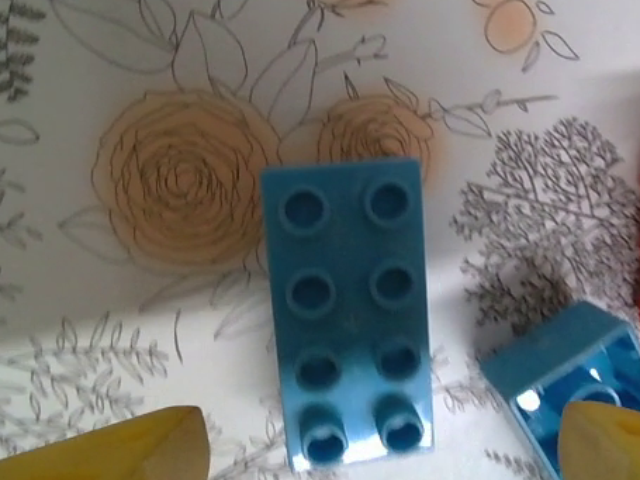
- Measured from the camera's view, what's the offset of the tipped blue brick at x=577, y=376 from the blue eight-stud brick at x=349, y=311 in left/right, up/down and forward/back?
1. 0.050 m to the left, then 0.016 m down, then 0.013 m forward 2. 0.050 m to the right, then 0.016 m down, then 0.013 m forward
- 2.
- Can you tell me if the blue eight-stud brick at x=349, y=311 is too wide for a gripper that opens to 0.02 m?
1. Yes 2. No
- 1.
